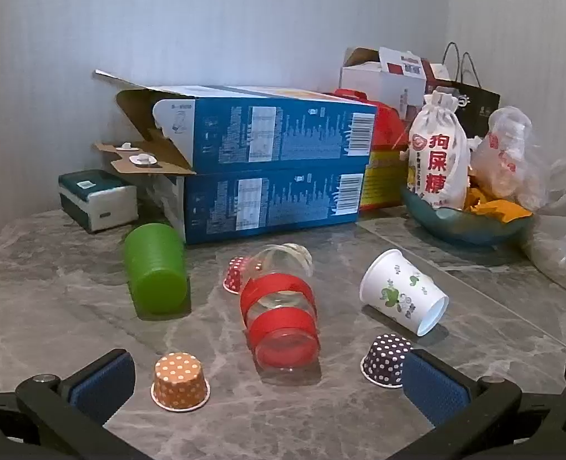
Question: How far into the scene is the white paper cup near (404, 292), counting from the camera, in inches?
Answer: 15.7 inches

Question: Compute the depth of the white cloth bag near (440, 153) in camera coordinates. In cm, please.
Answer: 60.0 centimetres

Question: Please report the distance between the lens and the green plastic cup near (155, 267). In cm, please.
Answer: 38.8 centimetres

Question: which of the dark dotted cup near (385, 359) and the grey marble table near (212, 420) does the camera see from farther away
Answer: the dark dotted cup

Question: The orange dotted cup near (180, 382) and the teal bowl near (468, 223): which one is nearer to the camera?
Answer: the orange dotted cup

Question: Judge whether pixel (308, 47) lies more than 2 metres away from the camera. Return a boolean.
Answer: false

